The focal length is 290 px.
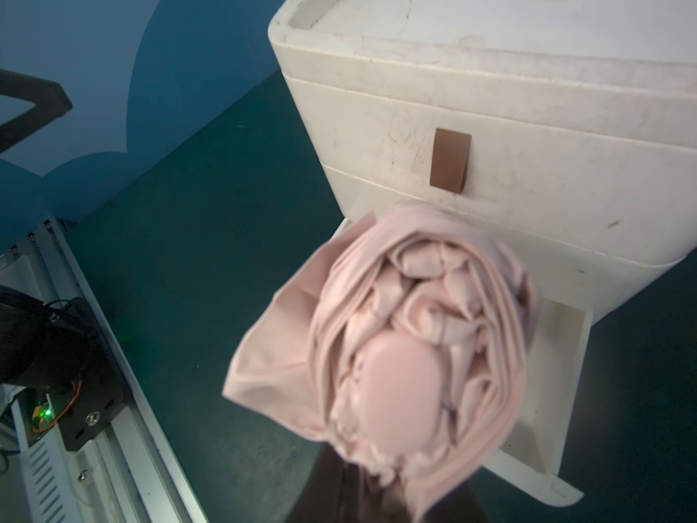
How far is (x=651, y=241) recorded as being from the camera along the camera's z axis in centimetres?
14.3

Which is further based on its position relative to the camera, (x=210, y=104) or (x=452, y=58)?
(x=210, y=104)

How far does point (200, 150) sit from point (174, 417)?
457 mm

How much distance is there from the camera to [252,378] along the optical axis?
8.1 centimetres

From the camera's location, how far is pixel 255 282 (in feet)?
1.36

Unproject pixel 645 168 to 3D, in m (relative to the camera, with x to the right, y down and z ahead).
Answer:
(0.133, -0.039, 0.118)

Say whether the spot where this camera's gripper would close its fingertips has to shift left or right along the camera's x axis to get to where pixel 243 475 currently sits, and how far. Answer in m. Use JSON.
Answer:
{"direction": "left", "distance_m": 0.111}

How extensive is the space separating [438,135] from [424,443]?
0.522 feet

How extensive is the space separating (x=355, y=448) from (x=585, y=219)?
17.1 centimetres

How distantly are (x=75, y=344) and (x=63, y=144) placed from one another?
1.211 ft

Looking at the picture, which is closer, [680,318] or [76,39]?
[680,318]

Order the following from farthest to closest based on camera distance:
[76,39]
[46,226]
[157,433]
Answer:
1. [46,226]
2. [76,39]
3. [157,433]

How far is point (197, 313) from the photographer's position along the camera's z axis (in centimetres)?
41.4

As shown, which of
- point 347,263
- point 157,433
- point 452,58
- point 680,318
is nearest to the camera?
point 347,263

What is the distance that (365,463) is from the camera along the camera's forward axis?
62mm

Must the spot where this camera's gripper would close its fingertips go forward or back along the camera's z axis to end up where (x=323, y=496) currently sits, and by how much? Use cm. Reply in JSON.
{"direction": "back", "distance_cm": 3.8}

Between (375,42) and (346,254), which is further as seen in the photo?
(375,42)

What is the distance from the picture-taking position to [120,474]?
1.132 feet

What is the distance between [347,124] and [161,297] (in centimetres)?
37.7

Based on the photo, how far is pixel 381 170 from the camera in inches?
9.01

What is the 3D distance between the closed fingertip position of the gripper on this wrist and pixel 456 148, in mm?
143

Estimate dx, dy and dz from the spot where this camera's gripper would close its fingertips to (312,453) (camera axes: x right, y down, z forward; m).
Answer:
(-0.042, 0.128, 0.203)

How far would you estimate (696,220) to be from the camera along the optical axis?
4.84 inches

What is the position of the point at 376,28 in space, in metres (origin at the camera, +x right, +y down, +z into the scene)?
(0.019, -0.147, 0.192)

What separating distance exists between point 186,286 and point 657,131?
19.39 inches

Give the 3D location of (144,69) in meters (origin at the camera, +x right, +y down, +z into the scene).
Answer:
(-0.379, -0.337, 0.569)

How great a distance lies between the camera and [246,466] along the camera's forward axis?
31.1 cm
